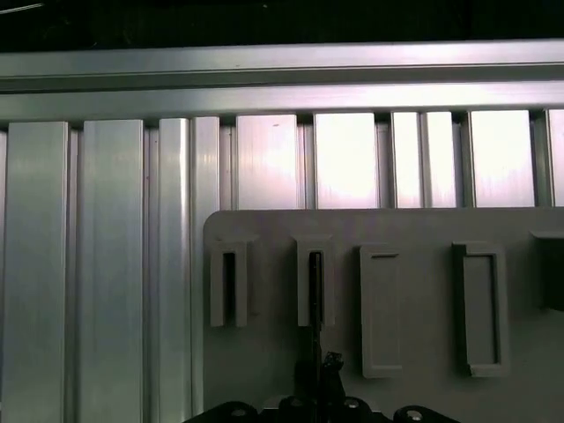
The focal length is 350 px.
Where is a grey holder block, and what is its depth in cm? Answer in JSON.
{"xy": [480, 272], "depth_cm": 15.8}
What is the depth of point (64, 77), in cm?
17.9
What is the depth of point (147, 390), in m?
0.171
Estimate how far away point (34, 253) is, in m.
0.174
